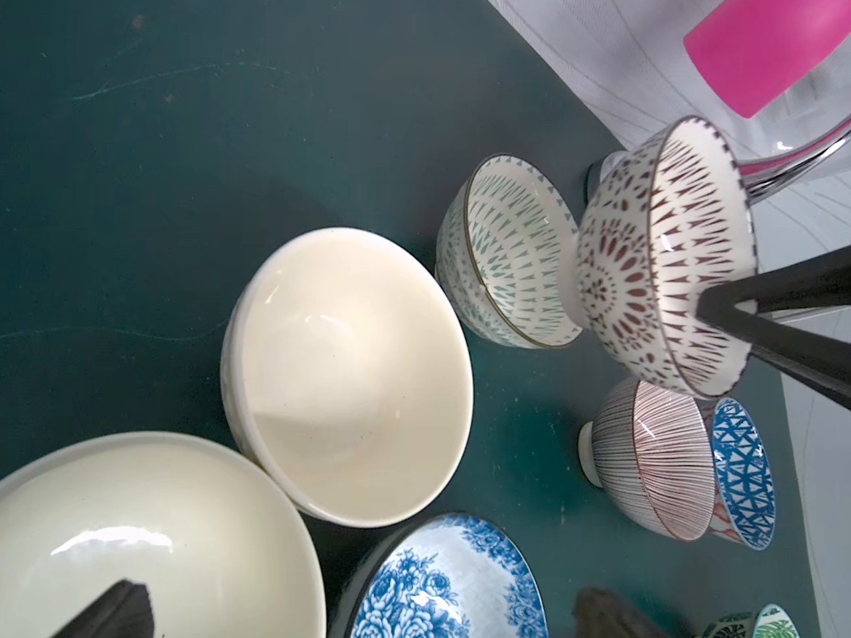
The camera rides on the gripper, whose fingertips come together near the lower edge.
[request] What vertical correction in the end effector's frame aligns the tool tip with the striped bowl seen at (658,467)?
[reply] Down by 135 mm
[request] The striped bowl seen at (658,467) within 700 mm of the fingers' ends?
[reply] Yes
